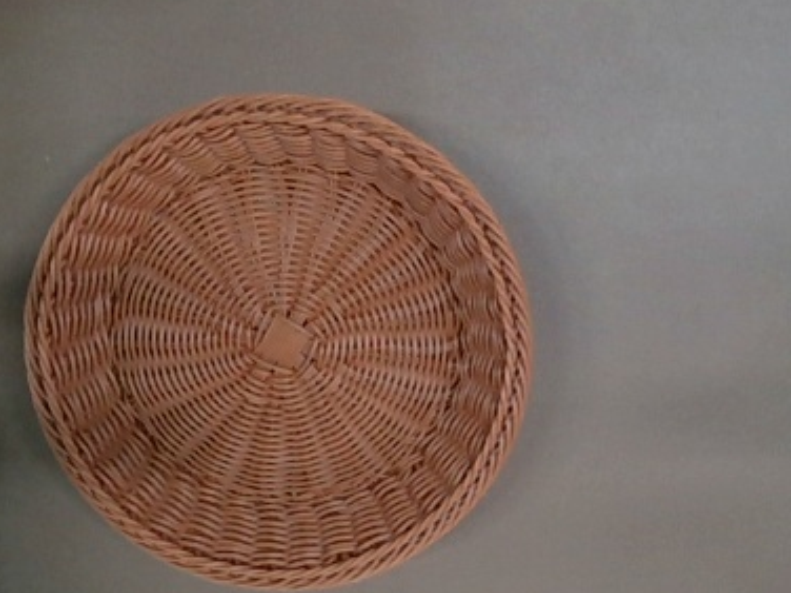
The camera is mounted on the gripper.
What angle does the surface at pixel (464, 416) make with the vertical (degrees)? 36
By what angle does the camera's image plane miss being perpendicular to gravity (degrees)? 9
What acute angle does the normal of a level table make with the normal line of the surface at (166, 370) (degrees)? 3
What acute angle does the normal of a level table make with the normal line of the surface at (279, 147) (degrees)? 57
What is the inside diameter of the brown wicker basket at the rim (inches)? 11
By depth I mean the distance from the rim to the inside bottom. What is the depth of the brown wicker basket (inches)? 2
